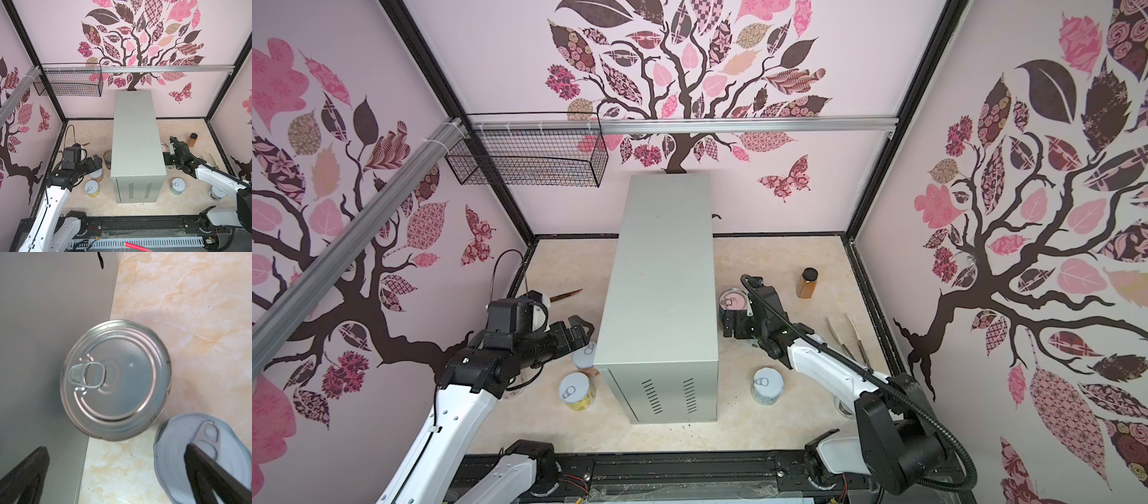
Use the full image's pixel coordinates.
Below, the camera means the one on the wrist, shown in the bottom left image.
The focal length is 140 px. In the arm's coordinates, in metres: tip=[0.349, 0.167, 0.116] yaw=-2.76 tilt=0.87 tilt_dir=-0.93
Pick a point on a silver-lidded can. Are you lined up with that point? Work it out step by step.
Silver-lidded can: at (116, 380)
Spot straight below the gripper: (136, 440)
Offset right in the image: about 0.004 m
Offset up in the image: about 0.045 m
Image right, in the arm's axes = (cos(yaw), sin(yaw)) = (cos(-2.76), sin(-2.76)) = (-0.928, -0.372)
Image up, in the arm's axes = (-sin(yaw), cos(yaw)) = (0.372, -0.928)
Move = offset right * image right + offset up * image up = 0.004 * (-0.928, -0.372) + 0.045 * (0.372, -0.928) = (0.013, -0.043) m
New position = tip + move = (0.349, 0.167) + (0.013, -0.043) = (0.362, 0.124) m
Distance to move = sqrt(0.013^2 + (-0.043)^2) = 0.045 m
Lined up (within 0.02 m)? 0.045 >= 0.02, so no
